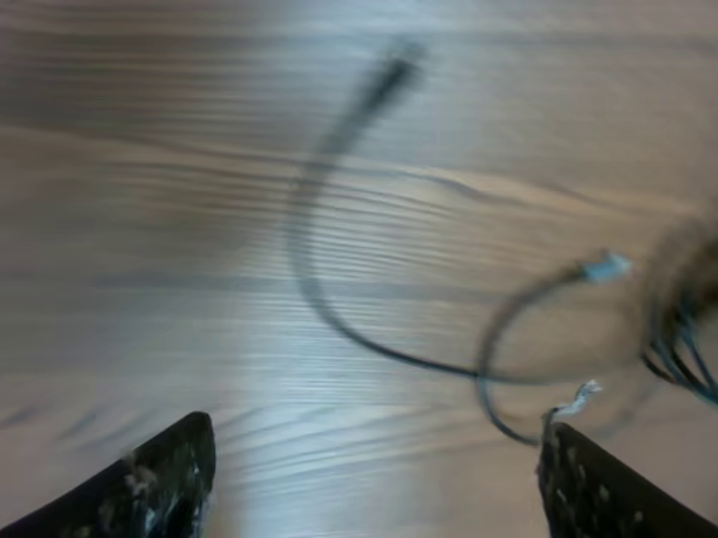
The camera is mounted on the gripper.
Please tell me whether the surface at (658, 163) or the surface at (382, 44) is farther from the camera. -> The surface at (658, 163).
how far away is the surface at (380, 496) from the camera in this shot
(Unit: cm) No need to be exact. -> 37 centimetres.
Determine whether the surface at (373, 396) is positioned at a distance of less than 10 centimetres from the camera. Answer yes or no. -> No.
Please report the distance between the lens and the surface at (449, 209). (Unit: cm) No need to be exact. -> 28 centimetres.
